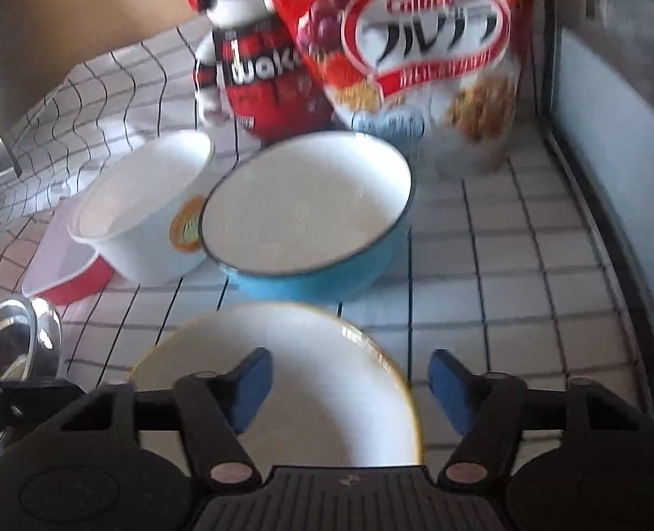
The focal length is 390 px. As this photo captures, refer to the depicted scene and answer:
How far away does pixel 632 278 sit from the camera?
18.7cm

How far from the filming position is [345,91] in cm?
29.3

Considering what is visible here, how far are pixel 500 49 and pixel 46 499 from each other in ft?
1.15

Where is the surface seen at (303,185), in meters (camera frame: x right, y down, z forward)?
(-0.018, -0.059, 0.295)

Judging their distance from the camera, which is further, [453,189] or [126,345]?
[453,189]

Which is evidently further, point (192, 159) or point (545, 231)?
point (192, 159)

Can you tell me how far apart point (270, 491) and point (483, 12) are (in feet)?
1.09

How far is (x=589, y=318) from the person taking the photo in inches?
8.55

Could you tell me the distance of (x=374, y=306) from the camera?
26.9 cm

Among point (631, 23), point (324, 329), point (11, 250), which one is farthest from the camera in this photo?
point (11, 250)

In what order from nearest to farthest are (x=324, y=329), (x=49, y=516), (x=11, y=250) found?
1. (x=49, y=516)
2. (x=324, y=329)
3. (x=11, y=250)

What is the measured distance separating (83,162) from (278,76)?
1.131 ft

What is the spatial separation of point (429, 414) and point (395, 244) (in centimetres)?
9.9

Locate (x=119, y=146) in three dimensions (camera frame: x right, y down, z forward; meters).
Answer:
(-0.265, -0.150, 0.444)

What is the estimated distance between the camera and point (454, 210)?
31.0cm

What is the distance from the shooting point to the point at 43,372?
0.754 feet

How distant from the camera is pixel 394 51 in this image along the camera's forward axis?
10.40 inches

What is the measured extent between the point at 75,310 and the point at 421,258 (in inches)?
12.90

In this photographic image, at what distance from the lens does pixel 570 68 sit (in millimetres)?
256

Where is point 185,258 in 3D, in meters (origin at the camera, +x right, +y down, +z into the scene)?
(-0.116, -0.006, 0.317)

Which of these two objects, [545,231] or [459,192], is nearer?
[545,231]

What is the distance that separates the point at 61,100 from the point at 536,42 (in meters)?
0.58

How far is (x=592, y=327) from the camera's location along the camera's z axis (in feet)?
0.70
